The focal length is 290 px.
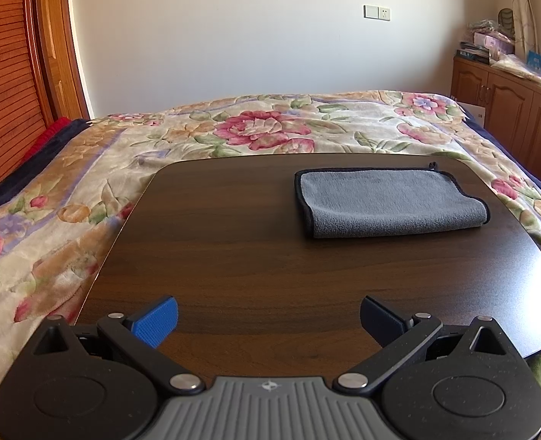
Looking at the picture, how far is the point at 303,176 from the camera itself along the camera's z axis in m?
0.459

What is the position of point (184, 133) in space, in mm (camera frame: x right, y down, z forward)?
(-238, -242, 744)

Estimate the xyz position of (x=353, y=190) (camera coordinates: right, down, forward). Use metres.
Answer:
(0.127, -0.046, 0.423)

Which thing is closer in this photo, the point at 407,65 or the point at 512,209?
the point at 512,209

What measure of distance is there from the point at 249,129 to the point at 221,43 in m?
1.059

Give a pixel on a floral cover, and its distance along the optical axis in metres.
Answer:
(58, 204), 0.464 metres

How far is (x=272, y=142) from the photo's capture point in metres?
0.652

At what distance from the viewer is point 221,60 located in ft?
4.819

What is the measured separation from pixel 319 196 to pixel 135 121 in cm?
75.4

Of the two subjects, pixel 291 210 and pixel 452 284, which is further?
pixel 291 210

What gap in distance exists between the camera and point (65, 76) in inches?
49.07

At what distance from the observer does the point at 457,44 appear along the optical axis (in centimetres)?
130.1

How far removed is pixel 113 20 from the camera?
1.230 metres

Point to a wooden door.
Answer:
(12,82)

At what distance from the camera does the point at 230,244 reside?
1.159 ft

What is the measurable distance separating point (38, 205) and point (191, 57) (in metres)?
1.366

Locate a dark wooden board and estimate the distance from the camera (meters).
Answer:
(230, 265), 0.323 meters

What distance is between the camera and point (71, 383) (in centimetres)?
4.8

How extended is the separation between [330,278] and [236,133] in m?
0.531

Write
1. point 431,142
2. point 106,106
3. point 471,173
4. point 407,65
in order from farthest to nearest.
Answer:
point 106,106
point 407,65
point 431,142
point 471,173
